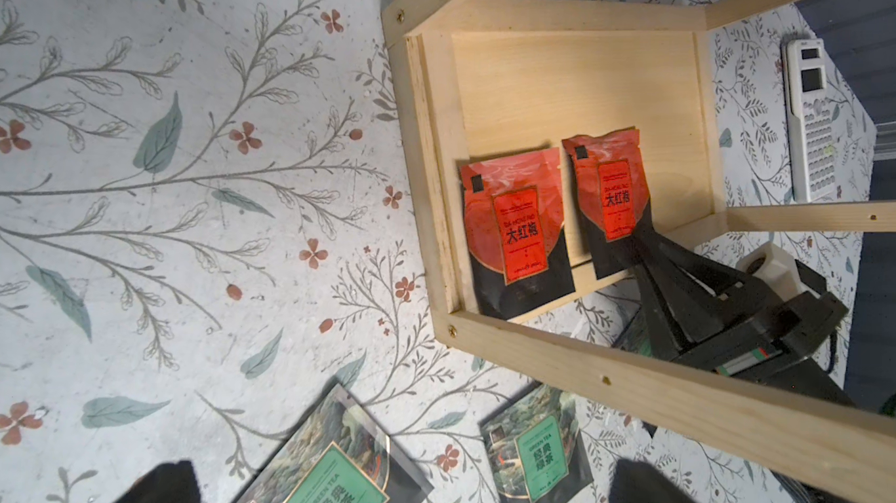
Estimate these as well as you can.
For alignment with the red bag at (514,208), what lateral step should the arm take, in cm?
right: 6.9 cm
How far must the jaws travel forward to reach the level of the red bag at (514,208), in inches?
roughly 6.9 in
